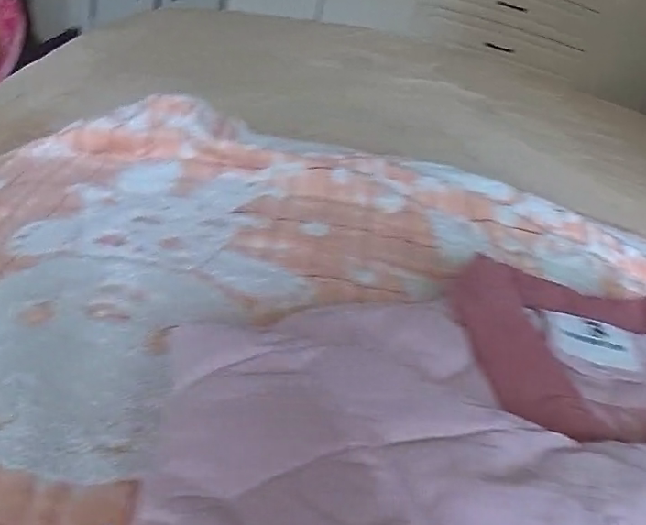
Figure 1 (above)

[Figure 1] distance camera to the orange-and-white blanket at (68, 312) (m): 0.343
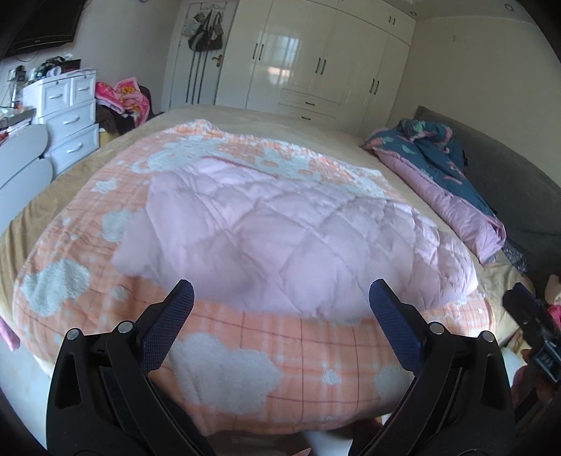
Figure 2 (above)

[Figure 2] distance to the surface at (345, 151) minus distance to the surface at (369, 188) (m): 0.444
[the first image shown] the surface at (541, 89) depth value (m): 1.347
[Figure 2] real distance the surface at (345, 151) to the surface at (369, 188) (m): 0.536
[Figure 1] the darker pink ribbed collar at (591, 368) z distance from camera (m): 0.363
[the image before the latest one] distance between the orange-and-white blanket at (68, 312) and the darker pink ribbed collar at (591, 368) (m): 0.360
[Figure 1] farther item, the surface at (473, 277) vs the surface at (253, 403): surface at (473, 277)
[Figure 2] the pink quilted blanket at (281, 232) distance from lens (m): 0.232
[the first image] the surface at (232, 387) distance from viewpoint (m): 0.248
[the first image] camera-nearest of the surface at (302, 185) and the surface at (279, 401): surface at (279, 401)
